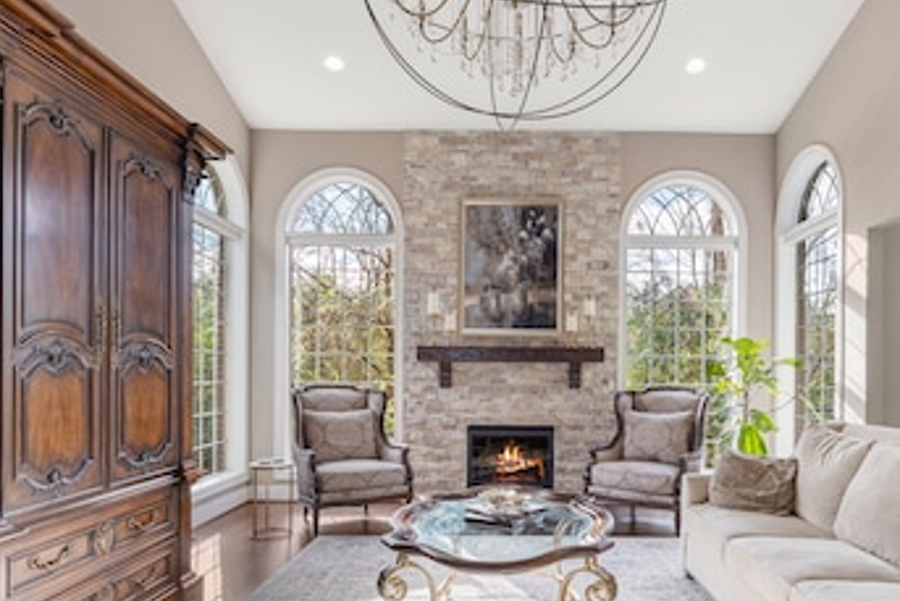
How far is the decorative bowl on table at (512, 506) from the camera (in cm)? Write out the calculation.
Opposite edges: (475, 498), (545, 508)
True size ~ 34.6 cm
Size in pixels = sqrt((545 - 475)**2 + (508 - 498)**2) = 71 px
Focal length ~ 750 px
Distance = focal length * true size / size in pixels = 750 * 34.6 / 71 = 365.5 cm
